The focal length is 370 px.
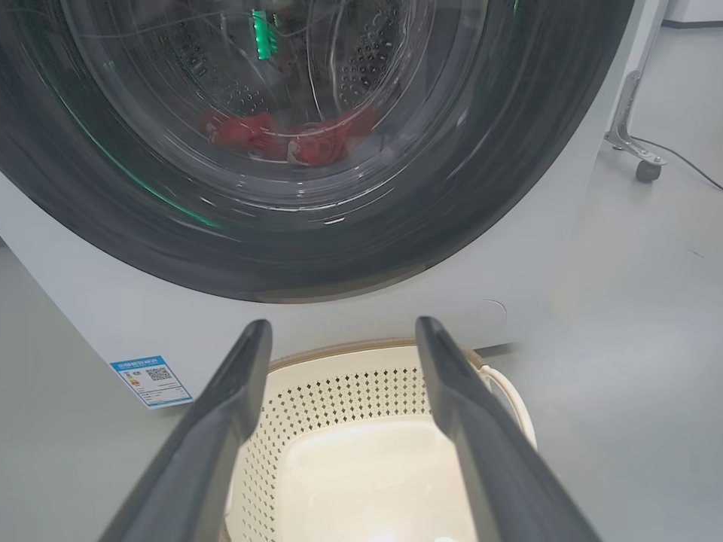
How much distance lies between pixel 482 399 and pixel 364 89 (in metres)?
0.348

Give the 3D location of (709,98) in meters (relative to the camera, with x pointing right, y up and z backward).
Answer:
(1.390, 0.690, -1.506)

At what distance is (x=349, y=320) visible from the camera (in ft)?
1.477

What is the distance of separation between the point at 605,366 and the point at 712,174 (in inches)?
33.41

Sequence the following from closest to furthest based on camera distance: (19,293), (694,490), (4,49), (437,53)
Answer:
(4,49), (437,53), (694,490), (19,293)

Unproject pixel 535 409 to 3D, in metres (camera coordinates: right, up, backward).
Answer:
(0.242, -0.194, -0.509)

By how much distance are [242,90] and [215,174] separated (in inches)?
3.43

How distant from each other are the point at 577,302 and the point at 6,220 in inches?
31.28

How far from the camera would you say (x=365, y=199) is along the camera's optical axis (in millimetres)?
336

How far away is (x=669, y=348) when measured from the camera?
1.919 ft

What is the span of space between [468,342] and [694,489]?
0.999 ft

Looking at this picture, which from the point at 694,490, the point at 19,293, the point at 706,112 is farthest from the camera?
the point at 706,112

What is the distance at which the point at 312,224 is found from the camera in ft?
1.081

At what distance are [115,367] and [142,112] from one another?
1.019 feet

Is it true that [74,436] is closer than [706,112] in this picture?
Yes

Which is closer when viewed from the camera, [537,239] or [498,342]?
[537,239]

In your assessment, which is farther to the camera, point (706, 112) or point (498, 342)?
point (706, 112)

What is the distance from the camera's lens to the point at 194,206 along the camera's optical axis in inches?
11.91

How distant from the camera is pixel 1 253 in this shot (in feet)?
2.937

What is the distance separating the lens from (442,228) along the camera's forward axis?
0.336 meters

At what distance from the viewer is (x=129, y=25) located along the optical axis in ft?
0.878

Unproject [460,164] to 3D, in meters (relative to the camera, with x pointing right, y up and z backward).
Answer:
(0.082, 0.088, -0.313)

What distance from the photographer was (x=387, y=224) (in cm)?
33.3
